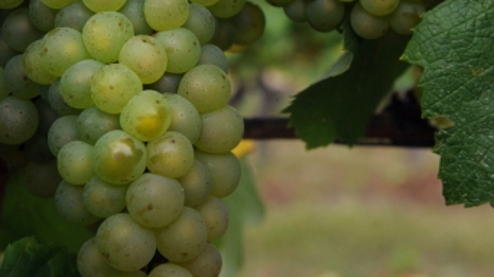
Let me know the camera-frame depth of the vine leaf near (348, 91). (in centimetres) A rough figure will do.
42 cm, roughly.
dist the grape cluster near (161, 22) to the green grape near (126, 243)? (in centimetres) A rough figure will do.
About 6 cm.
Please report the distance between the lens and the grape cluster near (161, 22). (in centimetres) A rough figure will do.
Around 35 cm.
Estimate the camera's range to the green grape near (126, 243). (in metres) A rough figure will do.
The green grape near (126, 243) sits about 0.33 m away.
